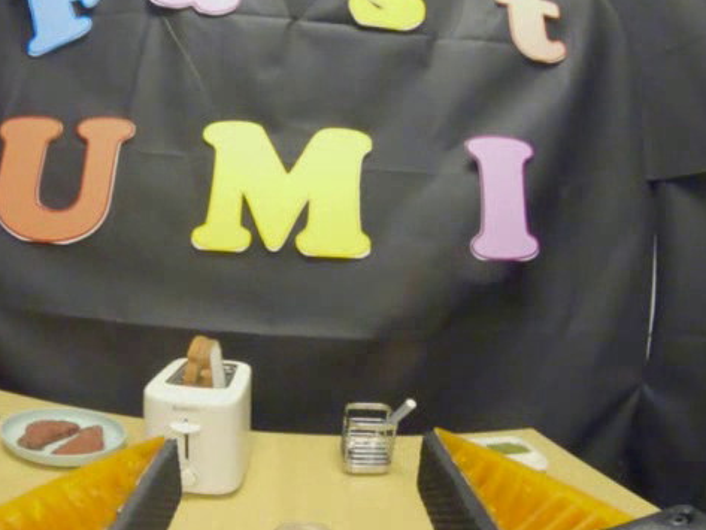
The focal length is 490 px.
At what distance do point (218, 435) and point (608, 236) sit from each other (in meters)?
0.953

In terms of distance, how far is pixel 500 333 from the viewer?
0.966m

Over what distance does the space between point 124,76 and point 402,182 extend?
25.05 inches

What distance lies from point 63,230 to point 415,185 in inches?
27.68

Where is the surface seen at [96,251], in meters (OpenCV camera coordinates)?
(-0.485, -0.027, 0.839)

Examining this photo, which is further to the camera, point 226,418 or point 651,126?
point 651,126

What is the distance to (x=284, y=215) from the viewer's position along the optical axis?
0.904m

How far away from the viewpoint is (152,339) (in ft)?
2.760

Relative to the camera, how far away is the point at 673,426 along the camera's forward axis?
35.98 inches

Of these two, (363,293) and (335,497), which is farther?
(363,293)

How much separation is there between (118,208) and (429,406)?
2.468ft

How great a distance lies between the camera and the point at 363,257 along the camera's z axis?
3.016ft

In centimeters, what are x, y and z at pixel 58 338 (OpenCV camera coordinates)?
(-56.0, 16.7, 81.1)

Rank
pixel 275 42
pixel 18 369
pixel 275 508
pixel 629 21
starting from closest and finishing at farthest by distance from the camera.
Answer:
pixel 275 508 → pixel 18 369 → pixel 275 42 → pixel 629 21

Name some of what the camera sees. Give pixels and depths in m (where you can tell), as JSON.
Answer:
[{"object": "small metal holder", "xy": [366, 438], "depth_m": 0.658}, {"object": "white toaster", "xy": [200, 423], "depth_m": 0.518}, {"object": "plate", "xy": [63, 438], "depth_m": 0.590}, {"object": "pale dish", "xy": [509, 448]}]

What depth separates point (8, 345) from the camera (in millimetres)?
787

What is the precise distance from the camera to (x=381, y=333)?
2.983ft

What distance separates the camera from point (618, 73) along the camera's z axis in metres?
1.073
